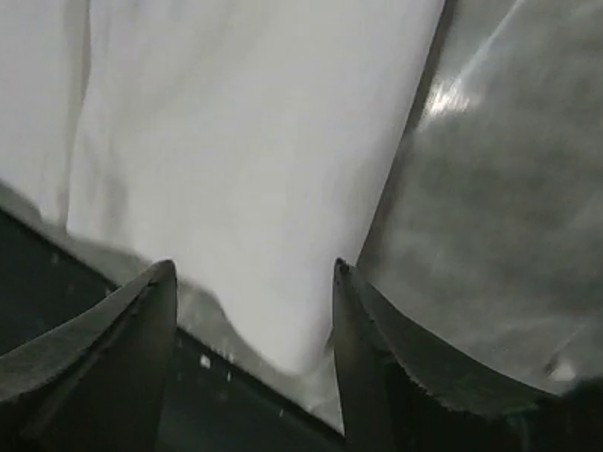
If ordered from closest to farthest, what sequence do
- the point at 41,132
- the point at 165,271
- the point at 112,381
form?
the point at 112,381 < the point at 165,271 < the point at 41,132

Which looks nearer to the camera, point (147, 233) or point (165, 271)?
point (165, 271)

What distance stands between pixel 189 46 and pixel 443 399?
17.9cm

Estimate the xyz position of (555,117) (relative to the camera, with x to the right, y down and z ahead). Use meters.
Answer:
(0.067, -0.029, 0.158)

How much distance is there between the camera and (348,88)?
0.612 feet

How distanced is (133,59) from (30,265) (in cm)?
14.8

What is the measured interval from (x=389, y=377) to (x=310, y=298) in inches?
5.61

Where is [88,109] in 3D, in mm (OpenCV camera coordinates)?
(-93, -51, 253)

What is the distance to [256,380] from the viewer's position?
0.841ft

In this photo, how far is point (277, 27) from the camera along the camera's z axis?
0.19 m

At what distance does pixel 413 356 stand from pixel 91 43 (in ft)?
0.68

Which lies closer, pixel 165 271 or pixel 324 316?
pixel 165 271

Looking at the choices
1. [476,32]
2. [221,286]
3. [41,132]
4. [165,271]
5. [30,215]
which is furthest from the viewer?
[30,215]

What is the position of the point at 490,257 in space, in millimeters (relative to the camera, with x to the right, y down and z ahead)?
(56, 9, 181)

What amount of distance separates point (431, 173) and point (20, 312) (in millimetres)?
266

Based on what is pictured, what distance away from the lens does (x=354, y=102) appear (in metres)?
0.19

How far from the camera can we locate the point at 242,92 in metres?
0.21

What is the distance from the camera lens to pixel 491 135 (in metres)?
0.17

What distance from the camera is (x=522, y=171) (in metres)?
0.17

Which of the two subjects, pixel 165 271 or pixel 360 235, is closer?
pixel 165 271

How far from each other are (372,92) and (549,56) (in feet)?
0.17

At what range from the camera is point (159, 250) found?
0.25 metres

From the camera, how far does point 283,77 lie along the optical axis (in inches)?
7.77
